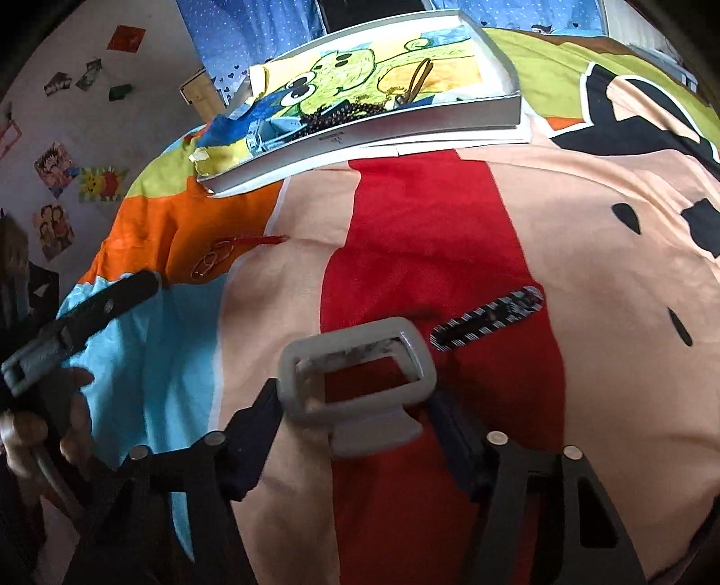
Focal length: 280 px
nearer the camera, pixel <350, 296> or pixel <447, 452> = pixel <447, 452>
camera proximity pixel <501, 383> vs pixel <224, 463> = pixel <224, 463>
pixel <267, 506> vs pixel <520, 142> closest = pixel <267, 506>
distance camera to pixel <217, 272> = 19.3 centimeters
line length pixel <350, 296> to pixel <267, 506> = 11.5 centimeters
